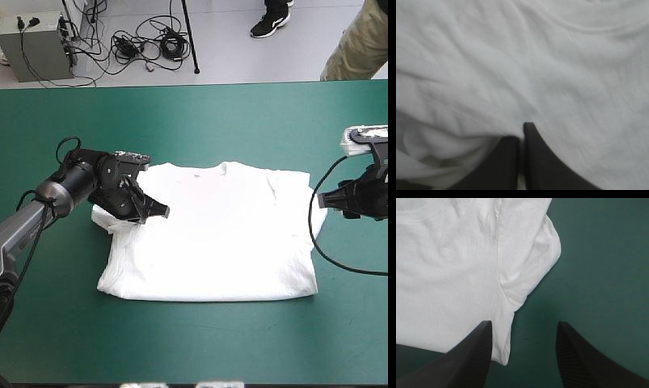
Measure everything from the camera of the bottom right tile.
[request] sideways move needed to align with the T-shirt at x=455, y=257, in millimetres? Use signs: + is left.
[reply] 114
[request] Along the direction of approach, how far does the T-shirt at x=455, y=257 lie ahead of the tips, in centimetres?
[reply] 22.2
